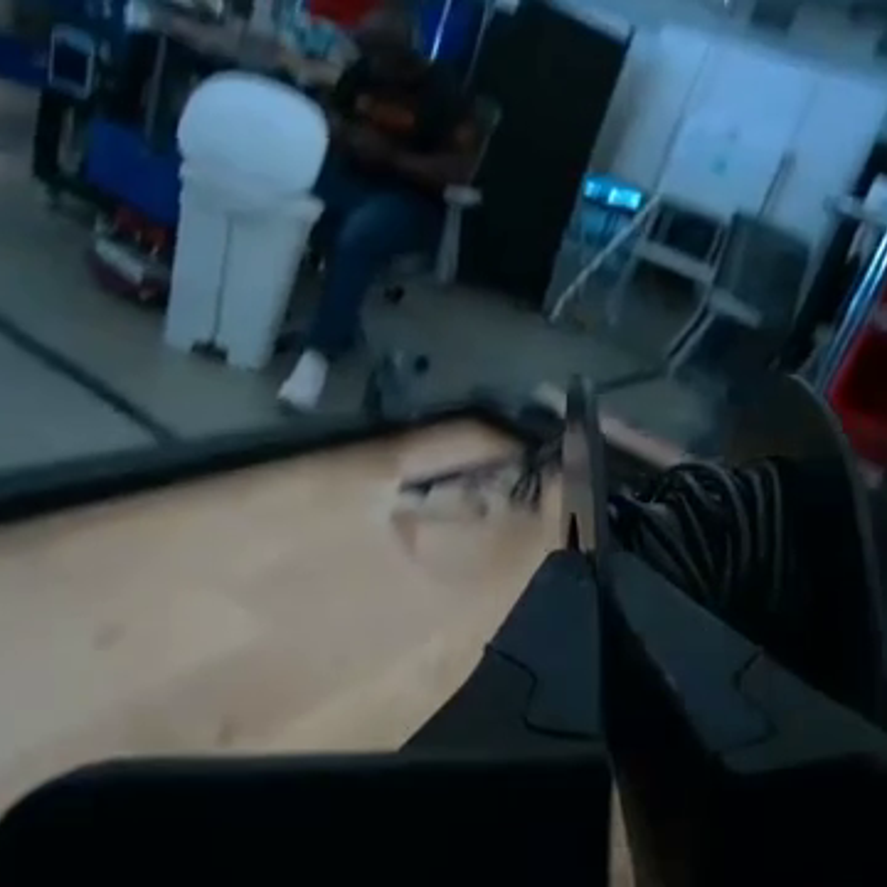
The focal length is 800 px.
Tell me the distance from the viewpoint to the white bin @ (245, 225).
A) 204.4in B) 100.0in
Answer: B
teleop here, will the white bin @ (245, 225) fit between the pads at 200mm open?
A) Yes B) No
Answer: B
